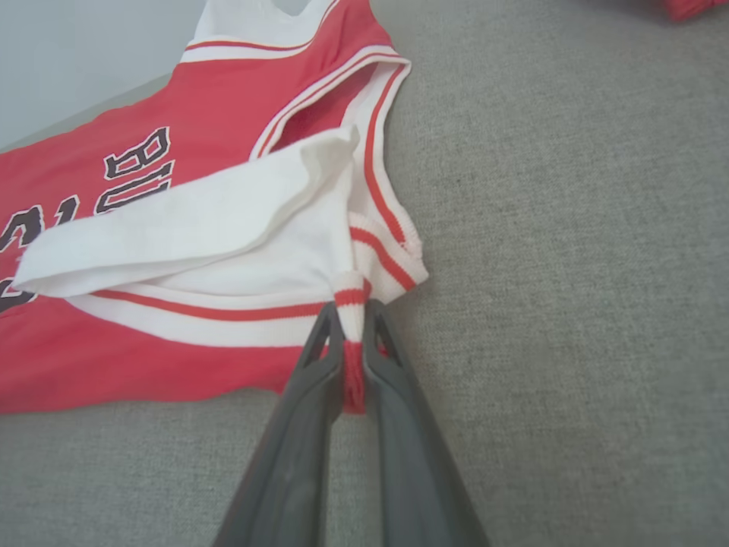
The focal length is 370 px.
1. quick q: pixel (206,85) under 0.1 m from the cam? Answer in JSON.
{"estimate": false}
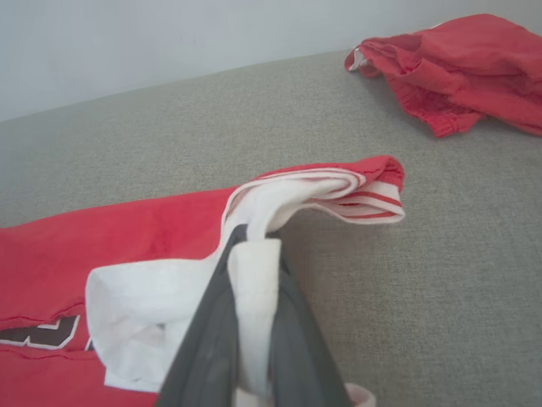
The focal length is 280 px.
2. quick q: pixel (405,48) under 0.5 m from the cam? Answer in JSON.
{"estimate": true}
